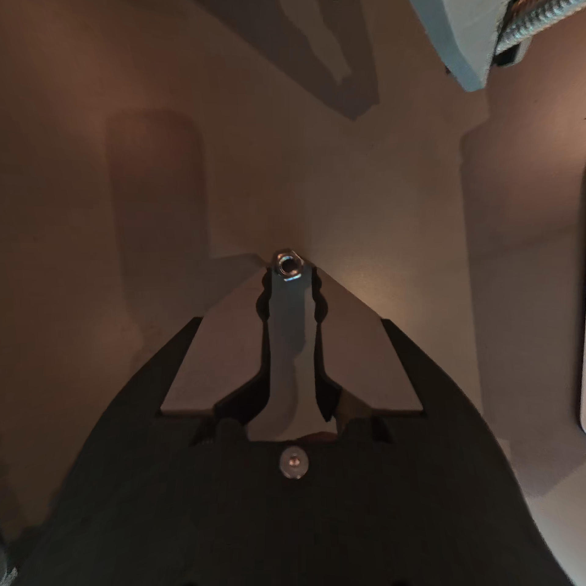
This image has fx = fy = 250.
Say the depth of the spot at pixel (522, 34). 7.0cm
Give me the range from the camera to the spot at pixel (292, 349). 16.6cm
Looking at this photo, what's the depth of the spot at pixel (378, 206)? 15.2cm
